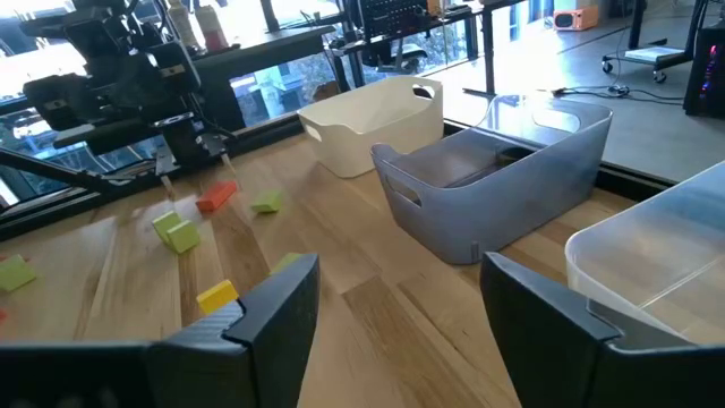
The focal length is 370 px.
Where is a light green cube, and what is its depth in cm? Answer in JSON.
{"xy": [267, 203], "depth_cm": 46.4}
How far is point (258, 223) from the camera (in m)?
0.46
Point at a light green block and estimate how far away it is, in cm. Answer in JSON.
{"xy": [185, 239], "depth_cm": 43.4}
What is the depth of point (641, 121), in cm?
235.4
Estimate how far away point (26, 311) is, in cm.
39.7
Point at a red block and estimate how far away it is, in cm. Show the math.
Location: (218, 194)
Opposite edges: (201, 210), (232, 181)
Size in the image = sqrt((232 - 201)^2 + (210 - 181)^2) = 42 px
Actual size ≈ 6.3 cm
Distance from the camera = focal length * actual size / size in the image = 370 * 6.3 / 42 = 55.5 cm
